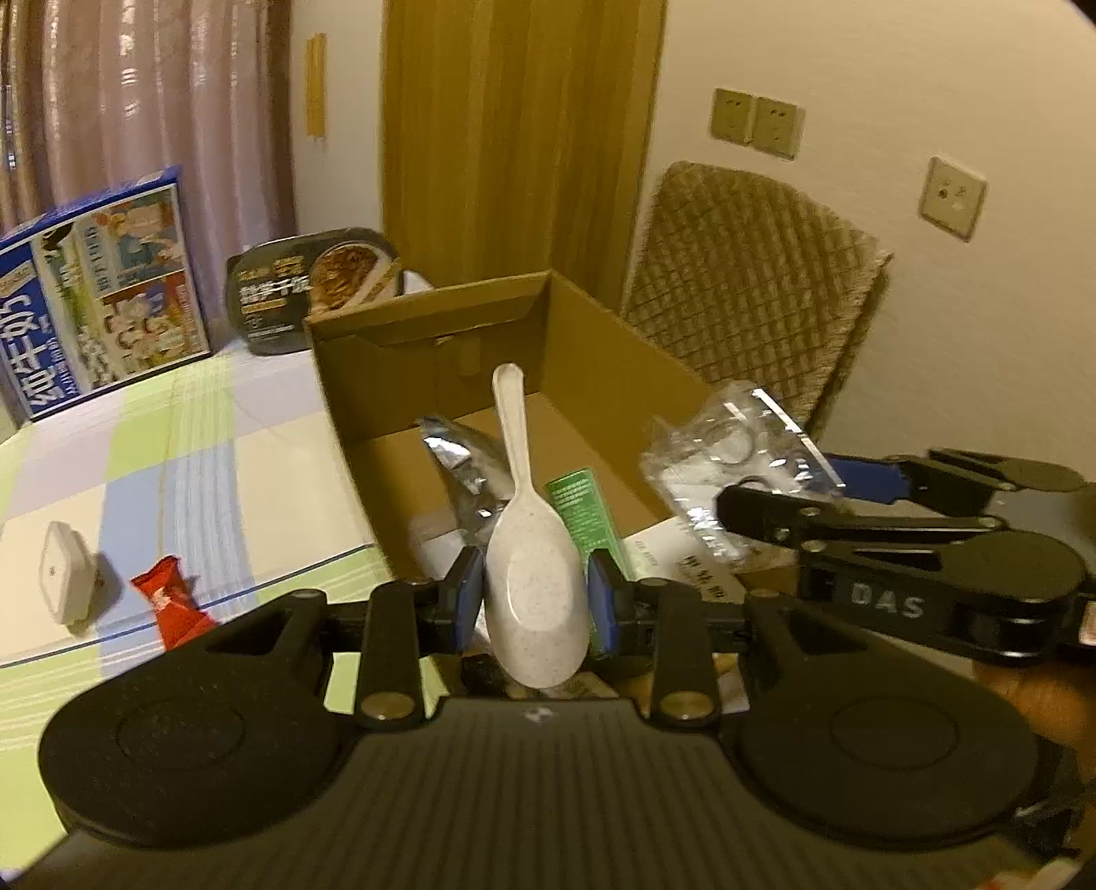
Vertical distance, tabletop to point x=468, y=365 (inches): 2.3
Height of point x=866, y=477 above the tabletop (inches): 7.1
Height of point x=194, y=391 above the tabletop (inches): 0.0
